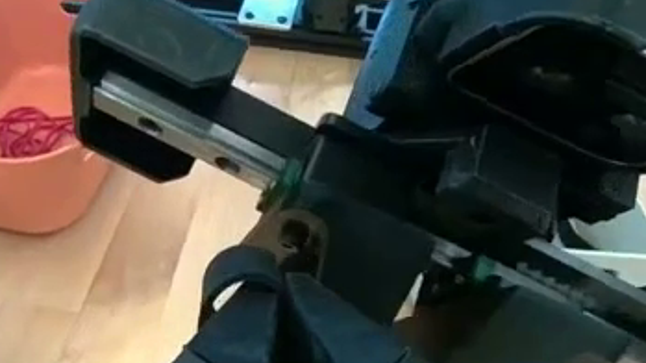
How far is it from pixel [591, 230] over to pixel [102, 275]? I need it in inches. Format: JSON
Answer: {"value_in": 12.3}
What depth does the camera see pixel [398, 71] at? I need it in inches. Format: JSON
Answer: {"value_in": 5.2}
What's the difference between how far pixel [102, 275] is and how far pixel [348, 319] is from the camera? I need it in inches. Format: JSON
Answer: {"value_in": 10.5}
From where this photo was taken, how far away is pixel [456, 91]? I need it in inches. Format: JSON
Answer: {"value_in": 4.9}
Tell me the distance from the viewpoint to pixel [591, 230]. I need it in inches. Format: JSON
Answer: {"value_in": 16.3}
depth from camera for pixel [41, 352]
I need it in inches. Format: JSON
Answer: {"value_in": 12.2}
